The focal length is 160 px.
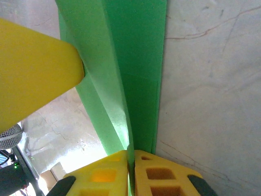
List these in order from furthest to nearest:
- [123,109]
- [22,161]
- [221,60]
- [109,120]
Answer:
[22,161]
[109,120]
[123,109]
[221,60]

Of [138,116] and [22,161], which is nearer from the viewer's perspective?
[138,116]

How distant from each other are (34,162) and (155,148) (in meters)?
0.299

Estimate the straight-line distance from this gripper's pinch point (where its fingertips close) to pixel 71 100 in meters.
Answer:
0.076

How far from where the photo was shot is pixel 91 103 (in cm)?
11.5

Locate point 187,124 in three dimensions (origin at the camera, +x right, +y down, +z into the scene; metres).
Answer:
(0.025, 0.011, 0.068)

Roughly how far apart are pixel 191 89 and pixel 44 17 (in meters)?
0.143

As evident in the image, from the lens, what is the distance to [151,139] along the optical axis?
8.2 centimetres

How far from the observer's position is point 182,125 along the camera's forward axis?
7.0cm

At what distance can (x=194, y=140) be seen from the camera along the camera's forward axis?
0.067 m

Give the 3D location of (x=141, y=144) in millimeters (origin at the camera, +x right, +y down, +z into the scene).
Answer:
(7, 25, 86)

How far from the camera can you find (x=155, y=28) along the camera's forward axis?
66mm

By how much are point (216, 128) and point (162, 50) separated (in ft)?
0.123

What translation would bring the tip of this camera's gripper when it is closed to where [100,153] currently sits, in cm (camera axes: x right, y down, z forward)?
(-2.3, 0.7, 3.0)

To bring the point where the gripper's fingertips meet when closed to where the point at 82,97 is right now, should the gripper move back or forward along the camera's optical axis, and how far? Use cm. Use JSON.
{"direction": "forward", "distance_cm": 2.9}

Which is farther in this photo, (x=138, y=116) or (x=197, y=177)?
(x=138, y=116)

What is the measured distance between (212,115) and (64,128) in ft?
0.470

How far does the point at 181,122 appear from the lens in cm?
7.0

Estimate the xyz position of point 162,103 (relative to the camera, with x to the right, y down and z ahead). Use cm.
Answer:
(1.6, 0.2, 7.4)

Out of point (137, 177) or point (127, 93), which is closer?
point (137, 177)

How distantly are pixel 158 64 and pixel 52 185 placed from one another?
227 millimetres

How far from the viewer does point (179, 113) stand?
0.070 meters

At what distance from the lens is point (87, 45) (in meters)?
0.092

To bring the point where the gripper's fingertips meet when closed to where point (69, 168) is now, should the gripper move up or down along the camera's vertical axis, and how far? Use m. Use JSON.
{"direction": "down", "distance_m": 0.042}

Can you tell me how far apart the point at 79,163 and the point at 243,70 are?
153 millimetres

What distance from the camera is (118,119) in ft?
0.291

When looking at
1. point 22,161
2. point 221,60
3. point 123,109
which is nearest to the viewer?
point 221,60
